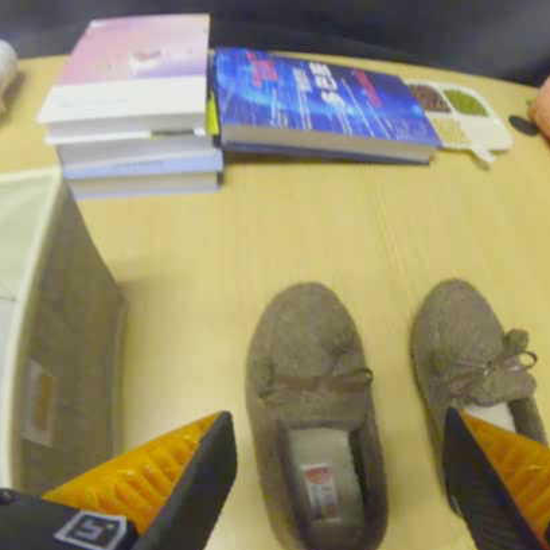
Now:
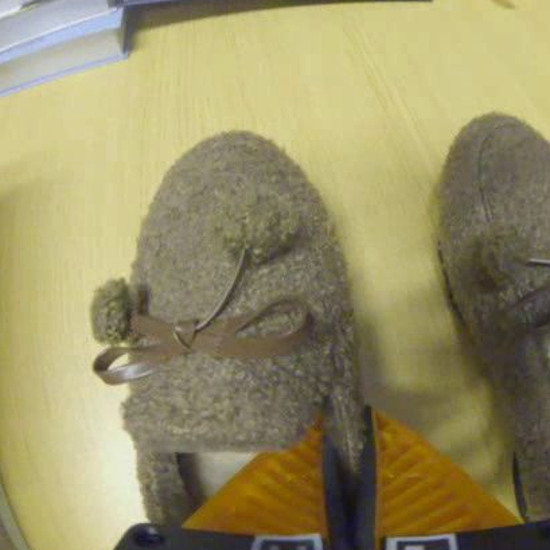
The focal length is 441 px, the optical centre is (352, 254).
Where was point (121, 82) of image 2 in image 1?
[217, 210]
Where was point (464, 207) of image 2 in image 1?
[428, 333]
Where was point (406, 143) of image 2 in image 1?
[400, 282]
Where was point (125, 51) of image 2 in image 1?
[219, 184]
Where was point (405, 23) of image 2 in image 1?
[409, 185]
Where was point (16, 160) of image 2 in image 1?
[139, 254]
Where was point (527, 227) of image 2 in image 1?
[459, 346]
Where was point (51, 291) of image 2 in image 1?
[177, 350]
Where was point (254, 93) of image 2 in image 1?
[309, 237]
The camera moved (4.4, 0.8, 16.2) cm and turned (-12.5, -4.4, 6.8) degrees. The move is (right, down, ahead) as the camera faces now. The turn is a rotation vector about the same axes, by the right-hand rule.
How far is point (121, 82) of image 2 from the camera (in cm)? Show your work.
In image 1: (217, 210)
Lens distortion: too large to triangulate
Depth by eye ≈ 25.0 cm
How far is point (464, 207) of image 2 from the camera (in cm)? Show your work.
In image 1: (428, 333)
Lens distortion: too large to triangulate
Depth by eye ≈ 17.4 cm
